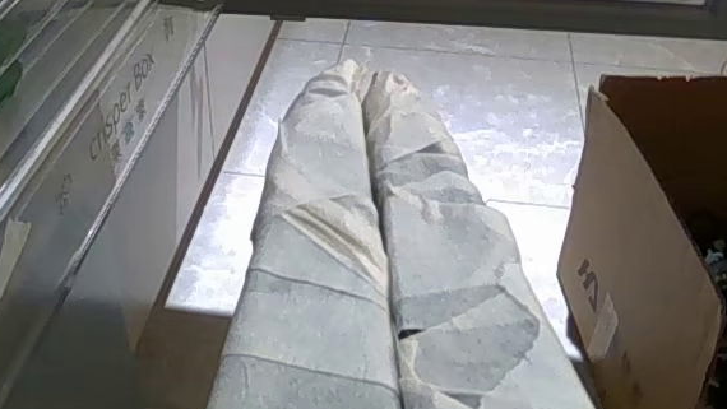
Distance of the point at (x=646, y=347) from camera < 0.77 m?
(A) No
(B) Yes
A
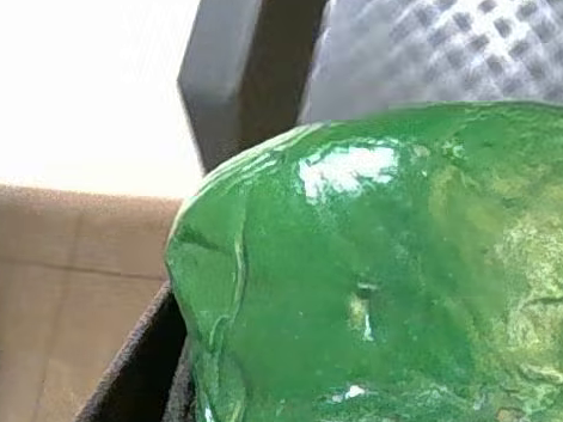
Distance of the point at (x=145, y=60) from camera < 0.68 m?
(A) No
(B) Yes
B
